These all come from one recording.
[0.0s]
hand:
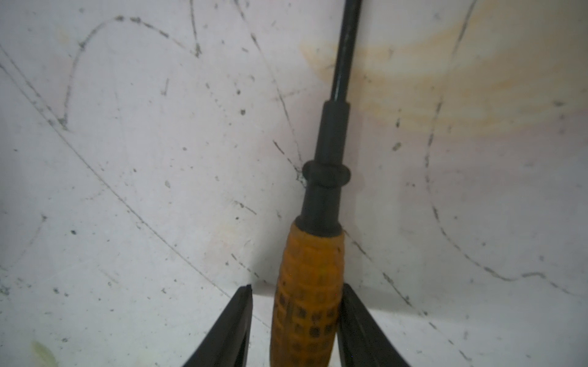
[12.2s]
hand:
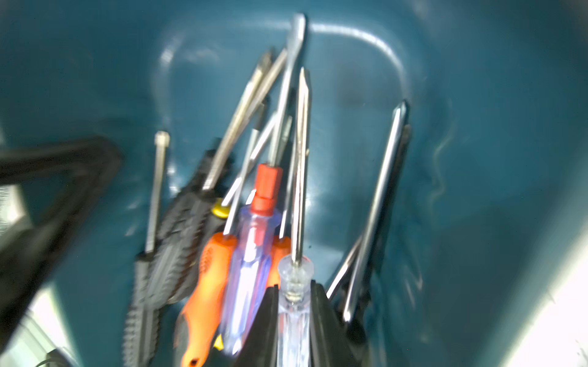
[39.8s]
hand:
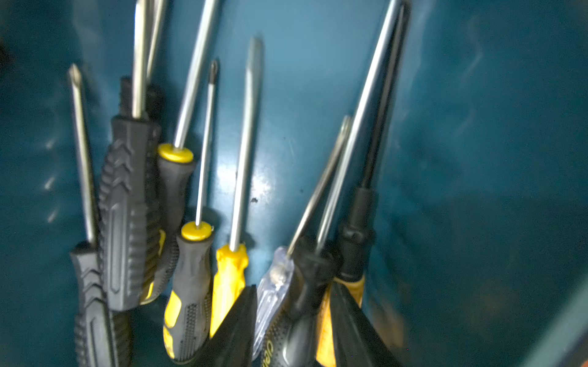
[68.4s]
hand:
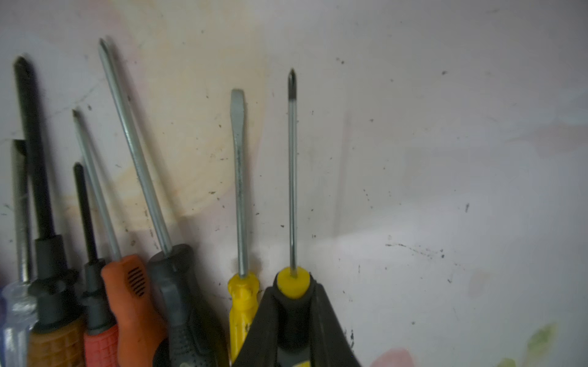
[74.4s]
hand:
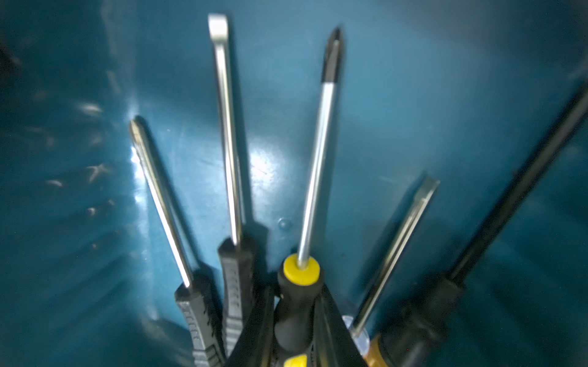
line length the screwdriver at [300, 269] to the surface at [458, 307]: 7 cm
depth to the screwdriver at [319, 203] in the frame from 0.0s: 7 cm
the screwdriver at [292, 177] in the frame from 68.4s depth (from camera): 11 cm
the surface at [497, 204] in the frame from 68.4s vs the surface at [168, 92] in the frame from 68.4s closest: The surface at [168, 92] in the frame from 68.4s
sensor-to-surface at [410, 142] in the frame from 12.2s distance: 9 cm
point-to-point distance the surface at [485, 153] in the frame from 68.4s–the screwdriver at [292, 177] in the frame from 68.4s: 11 cm
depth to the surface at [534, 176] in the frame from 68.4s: 12 cm
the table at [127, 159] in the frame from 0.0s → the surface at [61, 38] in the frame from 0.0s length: 5 cm
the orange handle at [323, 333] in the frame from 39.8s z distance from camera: 10 cm
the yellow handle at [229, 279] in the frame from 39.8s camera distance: 11 cm
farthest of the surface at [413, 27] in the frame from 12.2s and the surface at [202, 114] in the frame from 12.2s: The surface at [202, 114] in the frame from 12.2s
